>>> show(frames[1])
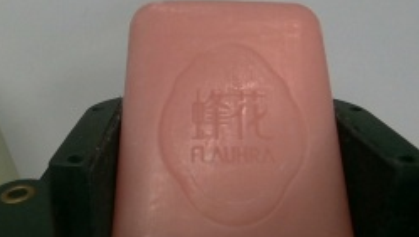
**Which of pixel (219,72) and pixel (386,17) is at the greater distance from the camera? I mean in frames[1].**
Probably pixel (386,17).

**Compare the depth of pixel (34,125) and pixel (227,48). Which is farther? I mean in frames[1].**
Pixel (34,125) is the more distant one.

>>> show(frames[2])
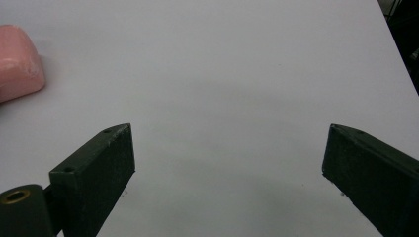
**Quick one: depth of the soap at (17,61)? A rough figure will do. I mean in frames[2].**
138mm from the camera.

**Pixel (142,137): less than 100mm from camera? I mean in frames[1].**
yes

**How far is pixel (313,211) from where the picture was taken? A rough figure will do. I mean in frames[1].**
About 77mm.

